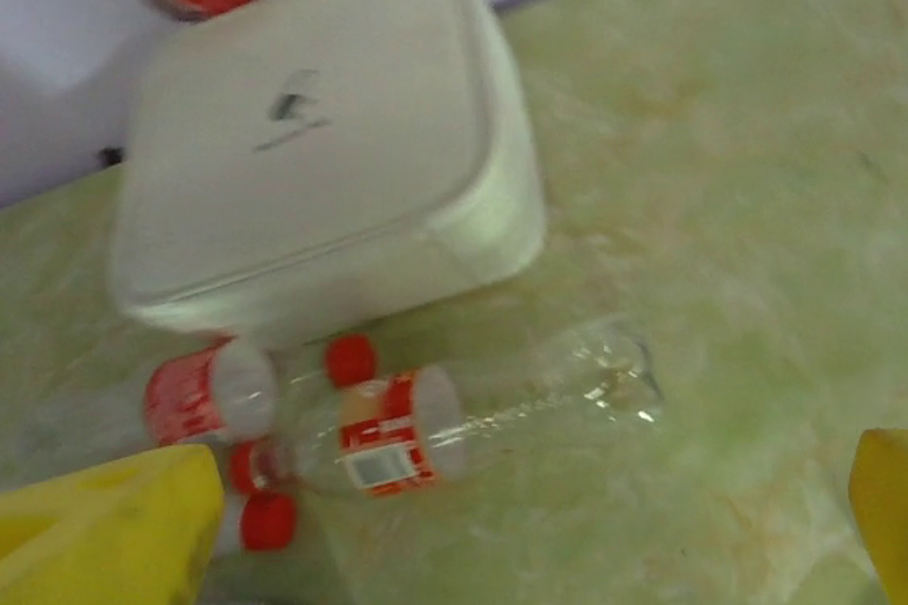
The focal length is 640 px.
Operator: How much reach is still needed along the approach axis to get level with the white box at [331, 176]?
[A] 12.4 centimeters
[B] 18.1 centimeters
[C] 26.6 centimeters
[D] 8.4 centimeters
Robot: [C]
Operator: Which way is the bottle at [417, 428], left or right of the gripper jaws?
[A] left
[B] right
Robot: [A]
Operator: What distance along the pointing axis separates the jaws from the bottle at [417, 428]?
[A] 17.0 centimeters
[B] 31.4 centimeters
[C] 106.6 centimeters
[D] 57.8 centimeters
Robot: [A]
Operator: Is the white box sitting left or right of the fingertips?
[A] right
[B] left
Robot: [B]
